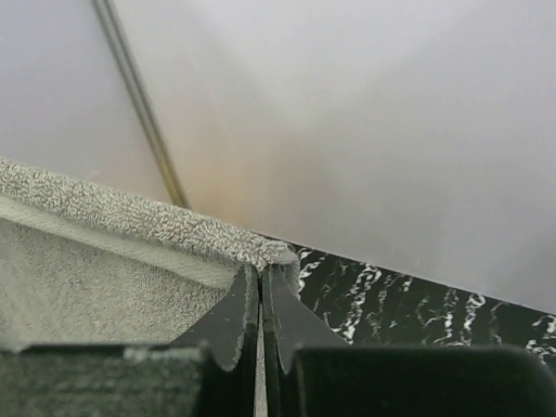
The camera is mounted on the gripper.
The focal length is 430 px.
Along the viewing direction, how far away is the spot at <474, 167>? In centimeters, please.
68.0

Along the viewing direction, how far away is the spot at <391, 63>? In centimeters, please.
63.8

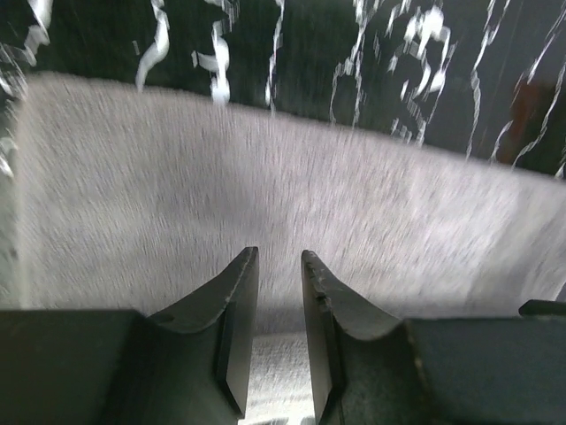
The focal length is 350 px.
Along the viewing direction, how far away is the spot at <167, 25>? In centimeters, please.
14.3

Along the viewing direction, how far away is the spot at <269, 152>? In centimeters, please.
15.2

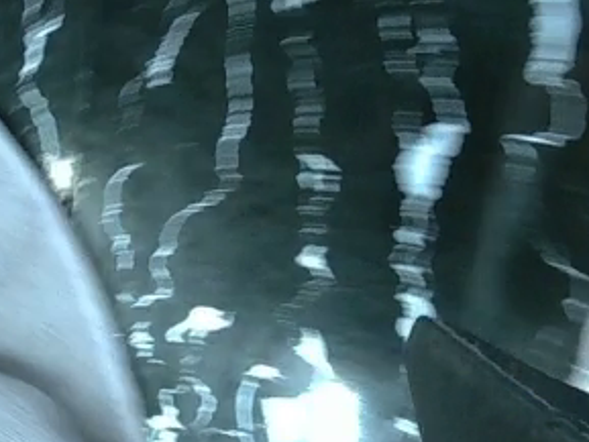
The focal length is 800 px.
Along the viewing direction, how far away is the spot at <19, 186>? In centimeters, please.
29.6

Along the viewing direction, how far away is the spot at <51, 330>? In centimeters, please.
30.5

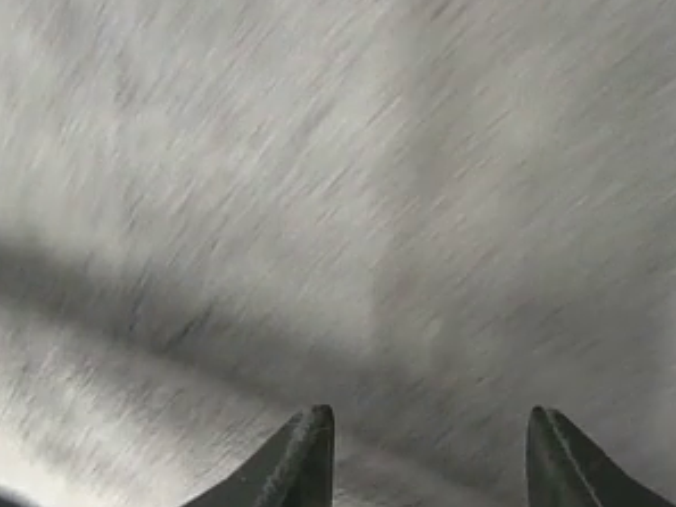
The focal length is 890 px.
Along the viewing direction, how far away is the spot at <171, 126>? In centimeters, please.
18.1

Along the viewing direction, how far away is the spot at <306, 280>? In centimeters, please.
17.9

